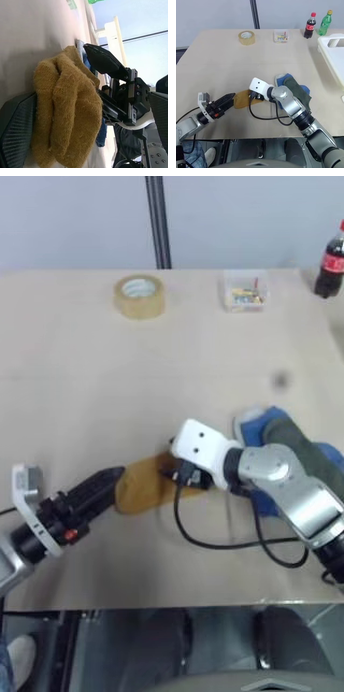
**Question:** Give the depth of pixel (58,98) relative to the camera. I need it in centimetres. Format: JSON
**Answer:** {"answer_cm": 9.1}

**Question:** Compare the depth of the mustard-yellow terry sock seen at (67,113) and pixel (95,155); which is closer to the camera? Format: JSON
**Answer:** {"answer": "mustard-yellow terry sock seen at (67,113)"}

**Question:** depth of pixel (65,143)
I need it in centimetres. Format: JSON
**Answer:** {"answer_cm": 9.2}

